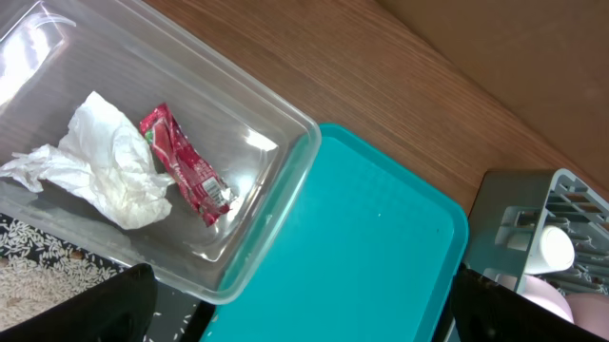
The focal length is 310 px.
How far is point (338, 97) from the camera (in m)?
0.422
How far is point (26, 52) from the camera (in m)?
0.303
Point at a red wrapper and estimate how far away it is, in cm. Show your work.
Position in the image: (204, 189)
Opposite edges: (149, 116), (222, 214)
Span in the image = sqrt((222 - 149)^2 + (214 - 116)^2) = 122 px
Real span: about 12.8 cm
Distance = focal length * real span / span in the image = 310 * 12.8 / 122 = 32.5 cm
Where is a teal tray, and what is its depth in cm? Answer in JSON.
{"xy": [349, 284], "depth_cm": 40.7}
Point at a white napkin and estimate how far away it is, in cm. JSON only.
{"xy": [100, 165], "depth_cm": 28.6}
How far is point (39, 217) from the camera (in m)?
0.247
